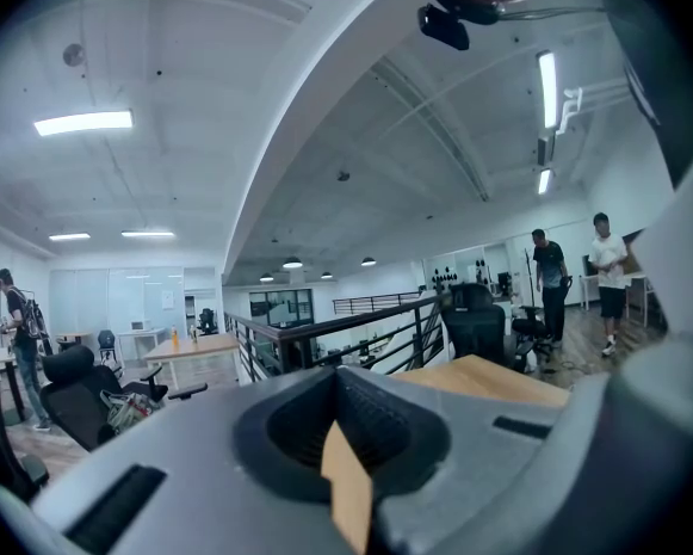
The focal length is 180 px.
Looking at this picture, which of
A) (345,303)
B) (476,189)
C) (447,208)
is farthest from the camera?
(345,303)

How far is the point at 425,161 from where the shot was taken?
10.158 ft

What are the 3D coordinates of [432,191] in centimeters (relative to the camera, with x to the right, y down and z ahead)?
(226.2, -224.4, 422.6)

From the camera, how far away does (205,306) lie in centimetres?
481.2

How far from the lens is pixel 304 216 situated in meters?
4.755

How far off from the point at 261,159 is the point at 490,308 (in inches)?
69.84

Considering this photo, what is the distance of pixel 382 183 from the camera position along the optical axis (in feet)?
12.343

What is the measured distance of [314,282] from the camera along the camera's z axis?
6.763 meters

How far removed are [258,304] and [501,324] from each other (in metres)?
6.455

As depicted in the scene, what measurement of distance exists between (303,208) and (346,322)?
12.747ft

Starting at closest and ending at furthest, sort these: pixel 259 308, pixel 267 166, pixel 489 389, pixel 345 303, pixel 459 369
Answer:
pixel 489 389
pixel 459 369
pixel 267 166
pixel 259 308
pixel 345 303

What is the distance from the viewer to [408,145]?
264.6 centimetres

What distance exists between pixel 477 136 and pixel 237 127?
3.775 metres

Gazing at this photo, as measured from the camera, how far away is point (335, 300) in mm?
6959

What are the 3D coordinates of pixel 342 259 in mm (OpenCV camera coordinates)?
(-137, -696, 6916)

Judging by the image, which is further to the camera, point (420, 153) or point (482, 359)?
point (420, 153)

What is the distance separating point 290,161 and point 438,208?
541.8 cm

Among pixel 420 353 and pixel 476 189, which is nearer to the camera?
pixel 420 353

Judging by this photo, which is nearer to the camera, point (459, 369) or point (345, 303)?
point (459, 369)

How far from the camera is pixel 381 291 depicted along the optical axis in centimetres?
641.3

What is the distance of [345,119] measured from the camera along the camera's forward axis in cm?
207.5

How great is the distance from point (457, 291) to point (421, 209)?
4926 mm

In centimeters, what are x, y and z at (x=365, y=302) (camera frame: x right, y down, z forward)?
(71.0, 93.1, 660.4)
